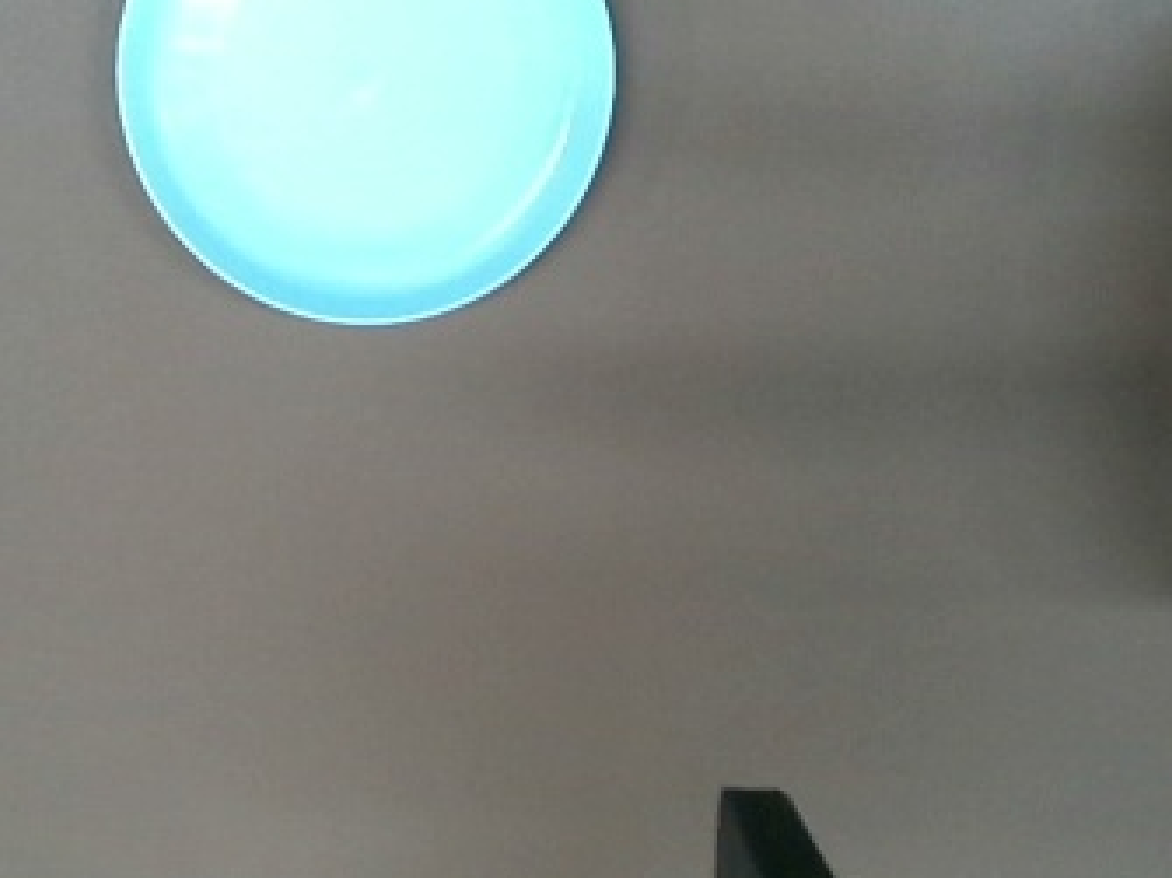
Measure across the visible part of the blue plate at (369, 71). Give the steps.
True size: about 18.7 cm
Edges: (117, 73), (617, 73)
Size in pixels = 617 - 117 = 500 px
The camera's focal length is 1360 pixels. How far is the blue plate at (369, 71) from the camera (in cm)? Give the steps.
Distance = focal length * true size / size in pixels = 1360 * 18.7 / 500 = 50.9 cm
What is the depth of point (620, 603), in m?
0.574
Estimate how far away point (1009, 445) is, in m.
0.553
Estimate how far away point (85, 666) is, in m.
0.586
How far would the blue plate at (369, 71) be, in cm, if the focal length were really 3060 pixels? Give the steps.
Distance = focal length * true size / size in pixels = 3060 * 18.7 / 500 = 114.4 cm
